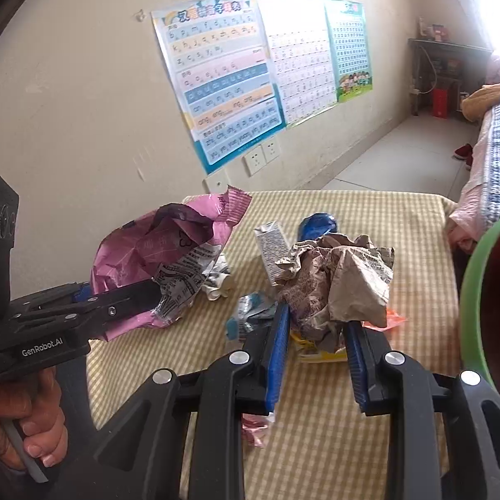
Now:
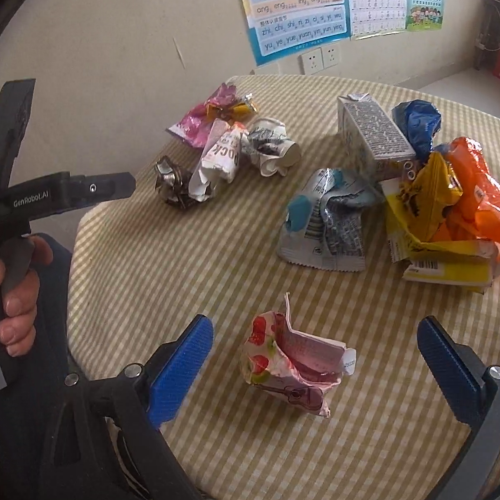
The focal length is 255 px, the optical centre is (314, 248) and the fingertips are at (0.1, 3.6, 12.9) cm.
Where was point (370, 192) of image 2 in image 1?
[277, 306]
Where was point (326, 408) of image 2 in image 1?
[259, 442]
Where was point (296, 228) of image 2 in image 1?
[232, 337]
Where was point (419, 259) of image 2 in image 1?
[305, 349]
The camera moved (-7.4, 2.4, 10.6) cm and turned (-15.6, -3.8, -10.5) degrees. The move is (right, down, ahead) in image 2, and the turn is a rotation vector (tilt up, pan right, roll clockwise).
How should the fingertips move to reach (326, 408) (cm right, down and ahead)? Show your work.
Match in image 1: (259, 442)
Lens distortion: too large to triangulate
Depth by eye ≈ 12.9 cm
Right of the camera ≈ 0.7 cm
Down from the camera ≈ 9.5 cm
Offset = (right, down, depth) − fingertips = (0.7, 9.5, 12.9) − (0.1, 3.6, 12.9) = (0.6, 5.9, 0.0) cm
Between the fingers? no
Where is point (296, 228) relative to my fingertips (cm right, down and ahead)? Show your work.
Match in image 1: (232, 337)
Lens distortion: too large to triangulate
Depth by eye ≈ 18.9 cm
Right of the camera = (x − centre x) × depth ÷ focal length = (296 − 314) × 18.9 ÷ 255 = -1.3 cm
Down from the camera = (y − centre y) × depth ÷ focal length = (228 − 248) × 18.9 ÷ 255 = -1.5 cm
Offset = (right, down, depth) − fingertips = (-1.3, -1.5, 18.9) − (0.1, 3.6, 12.9) = (-1.4, -5.1, 6.0) cm
Between the fingers? no
